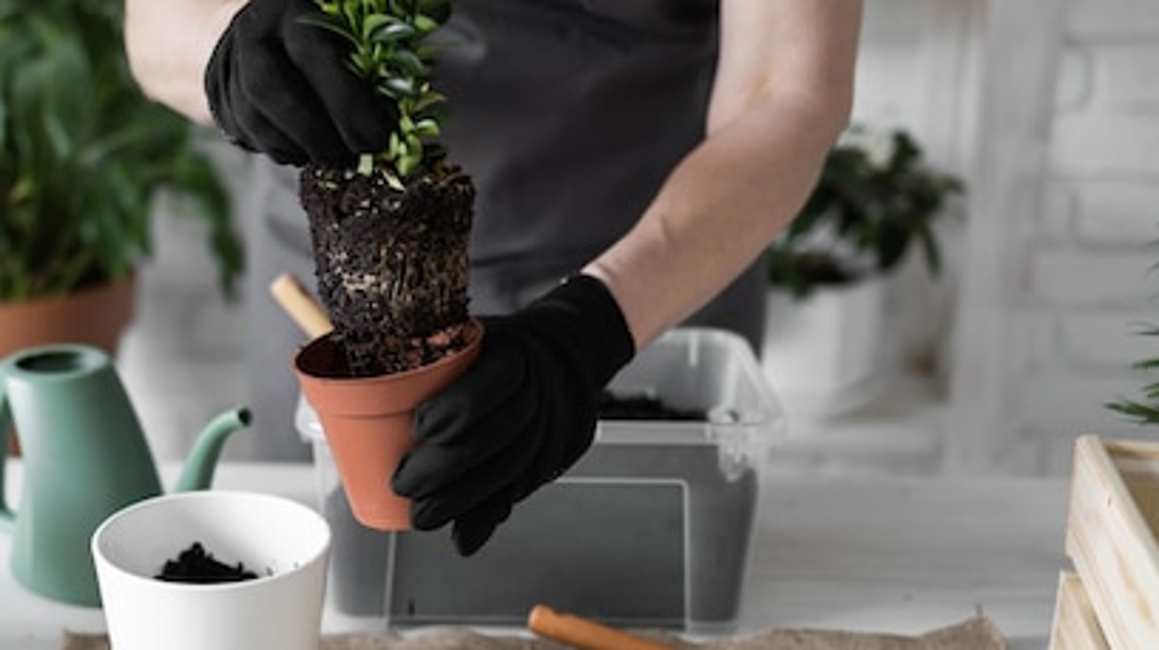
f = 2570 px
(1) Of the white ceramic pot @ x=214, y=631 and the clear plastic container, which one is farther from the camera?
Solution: Of the clear plastic container and the white ceramic pot @ x=214, y=631, the camera is farther from the clear plastic container.
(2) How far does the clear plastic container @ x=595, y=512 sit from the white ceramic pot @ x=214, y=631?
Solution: A straight line from the white ceramic pot @ x=214, y=631 to the clear plastic container @ x=595, y=512 would be 0.3 meters long.
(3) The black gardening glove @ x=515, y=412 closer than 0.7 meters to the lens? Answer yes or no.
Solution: no
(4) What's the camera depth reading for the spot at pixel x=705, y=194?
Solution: The depth at the spot at pixel x=705, y=194 is 1.6 meters.
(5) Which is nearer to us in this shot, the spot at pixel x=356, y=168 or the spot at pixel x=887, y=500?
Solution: Between the spot at pixel x=887, y=500 and the spot at pixel x=356, y=168, the nearer to the camera turns out to be the spot at pixel x=356, y=168.
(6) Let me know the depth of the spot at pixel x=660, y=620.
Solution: Along the camera's viewing axis, the spot at pixel x=660, y=620 is 1.5 meters out.
